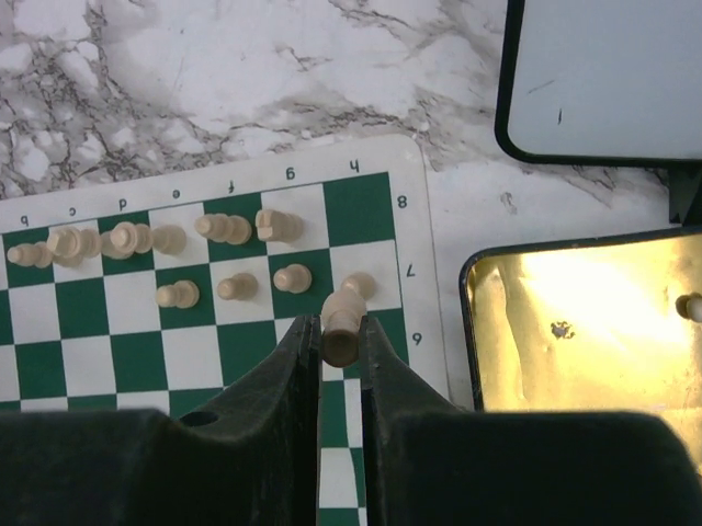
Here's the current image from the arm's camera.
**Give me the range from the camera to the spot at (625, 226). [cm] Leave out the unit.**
23.4

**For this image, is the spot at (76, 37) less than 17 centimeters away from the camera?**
no

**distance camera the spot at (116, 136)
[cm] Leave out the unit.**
29.8

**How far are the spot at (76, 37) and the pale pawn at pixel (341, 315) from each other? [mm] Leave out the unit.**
282

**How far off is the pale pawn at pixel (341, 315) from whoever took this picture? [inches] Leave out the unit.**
5.8

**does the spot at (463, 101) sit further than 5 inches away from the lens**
yes

